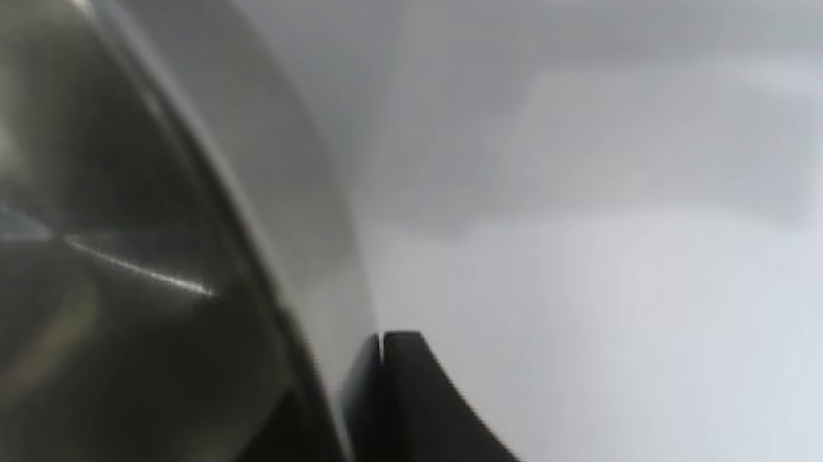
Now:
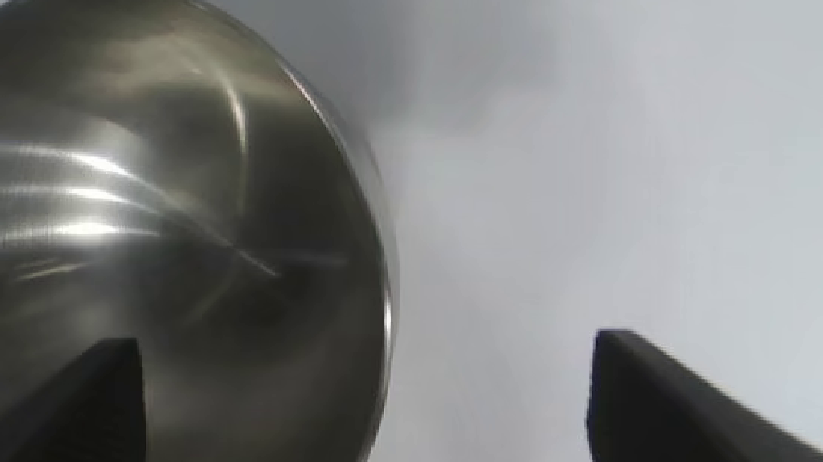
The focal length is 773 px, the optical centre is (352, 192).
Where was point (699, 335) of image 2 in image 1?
out of view
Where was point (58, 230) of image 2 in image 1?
out of view
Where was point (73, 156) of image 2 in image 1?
out of view
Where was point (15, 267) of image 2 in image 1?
out of view
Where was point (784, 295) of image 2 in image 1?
out of view
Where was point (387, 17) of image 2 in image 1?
out of view
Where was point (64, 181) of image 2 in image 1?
out of view
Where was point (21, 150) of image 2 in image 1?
out of view
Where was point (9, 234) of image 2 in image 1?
out of view
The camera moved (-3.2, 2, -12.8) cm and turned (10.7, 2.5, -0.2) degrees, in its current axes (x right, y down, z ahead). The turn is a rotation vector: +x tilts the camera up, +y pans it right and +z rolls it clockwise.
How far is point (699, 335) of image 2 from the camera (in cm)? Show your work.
In image 1: out of view, so can't triangulate
Estimated depth ≈ 22.2 cm
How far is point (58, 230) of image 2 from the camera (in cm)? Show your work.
In image 1: out of view, so can't triangulate
Estimated depth ≈ 24.9 cm
